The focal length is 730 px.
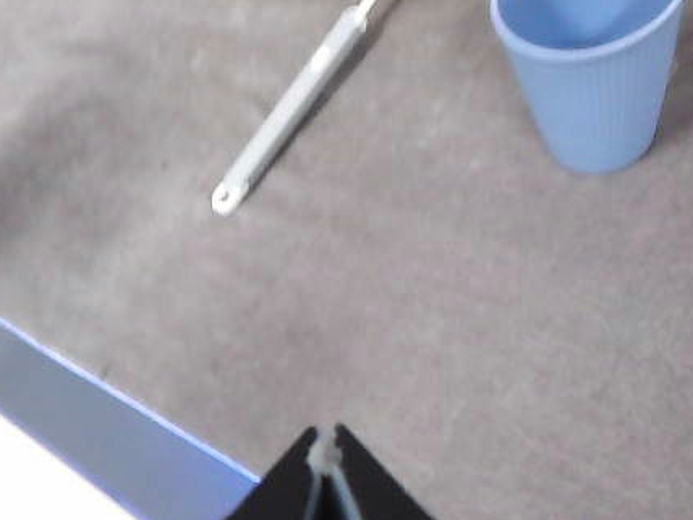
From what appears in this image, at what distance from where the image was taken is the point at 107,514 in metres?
0.406

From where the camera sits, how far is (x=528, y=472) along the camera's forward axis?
337 millimetres

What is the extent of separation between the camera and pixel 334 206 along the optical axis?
1.484 ft

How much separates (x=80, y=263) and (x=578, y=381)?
339 mm

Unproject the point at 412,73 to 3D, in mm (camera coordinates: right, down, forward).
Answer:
(42, -120, 483)

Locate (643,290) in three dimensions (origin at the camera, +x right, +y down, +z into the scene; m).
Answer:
(0.145, 0.015, 0.361)

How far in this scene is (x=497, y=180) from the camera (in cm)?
42.0

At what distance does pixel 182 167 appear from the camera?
515mm

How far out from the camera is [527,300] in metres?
0.379

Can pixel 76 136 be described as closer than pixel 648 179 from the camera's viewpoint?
No

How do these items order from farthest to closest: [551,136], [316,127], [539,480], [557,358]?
1. [316,127]
2. [551,136]
3. [557,358]
4. [539,480]

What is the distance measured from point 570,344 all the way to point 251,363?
0.175 m

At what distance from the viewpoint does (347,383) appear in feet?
1.281

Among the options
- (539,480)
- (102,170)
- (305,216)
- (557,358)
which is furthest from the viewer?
(102,170)

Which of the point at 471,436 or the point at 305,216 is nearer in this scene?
the point at 471,436

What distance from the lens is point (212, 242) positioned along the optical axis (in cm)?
47.2

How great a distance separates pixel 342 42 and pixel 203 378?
0.242 meters

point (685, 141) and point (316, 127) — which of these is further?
point (316, 127)

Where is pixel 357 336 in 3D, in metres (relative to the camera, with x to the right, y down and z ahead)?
(0.006, 0.042, 0.403)

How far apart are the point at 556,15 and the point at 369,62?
15.3 centimetres

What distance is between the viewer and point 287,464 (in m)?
0.111

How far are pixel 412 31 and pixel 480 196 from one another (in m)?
0.146

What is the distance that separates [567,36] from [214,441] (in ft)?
0.940
